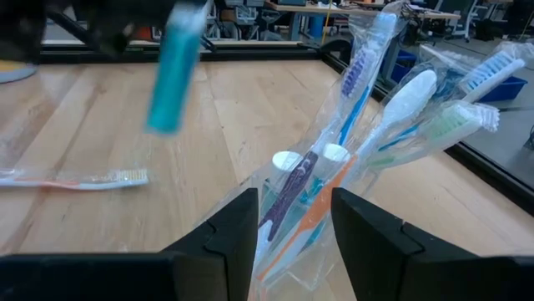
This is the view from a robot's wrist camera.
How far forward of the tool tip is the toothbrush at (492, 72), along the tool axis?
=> 6.6 cm
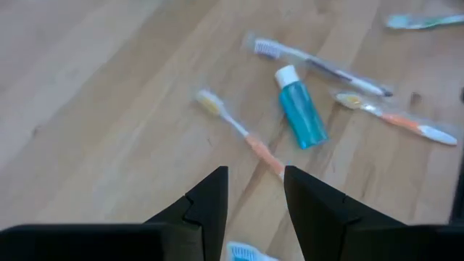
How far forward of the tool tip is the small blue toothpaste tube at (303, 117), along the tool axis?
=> 14.4 cm
